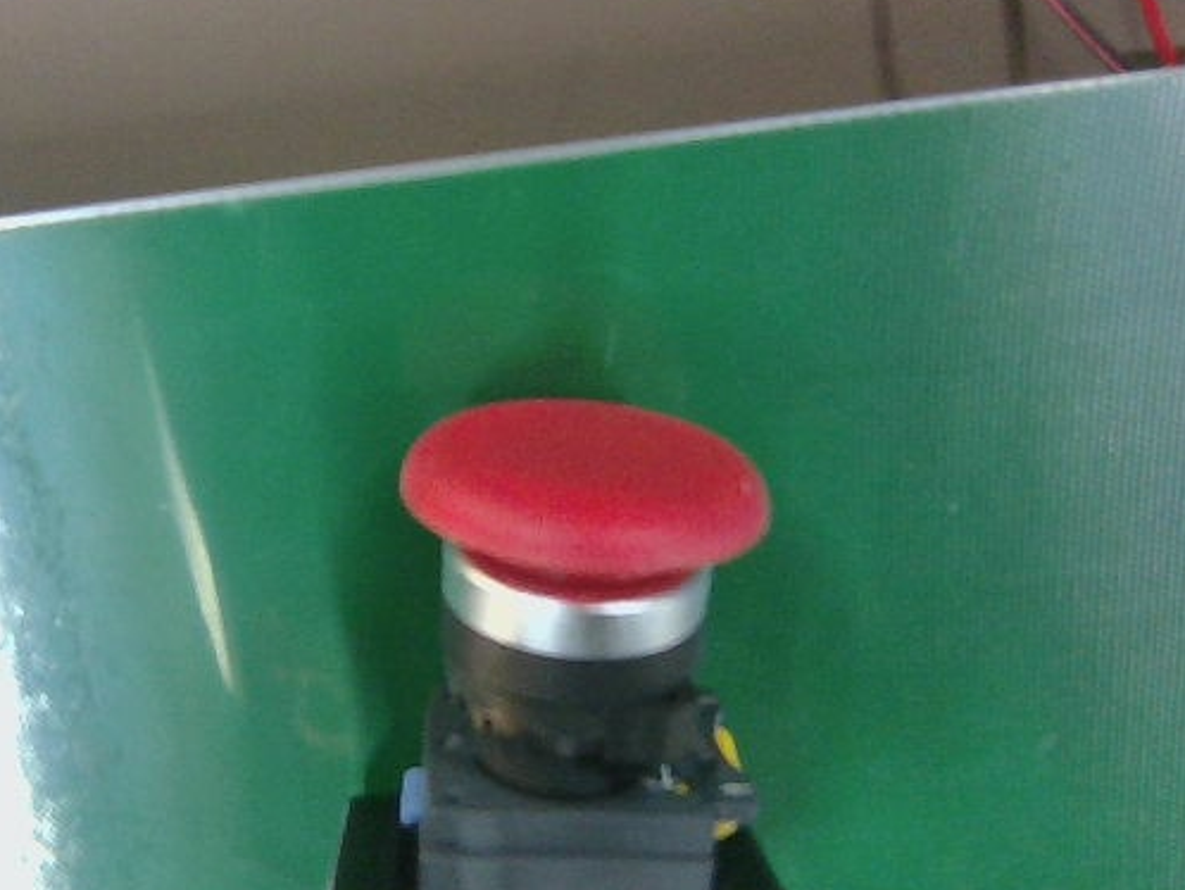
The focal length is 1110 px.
How long is it, the red cap at pixel 586,500, in inches? Digits only.
1.6
How much distance separates the camera from the red cap at pixel 586,500, in inches? Digits only.
4.7
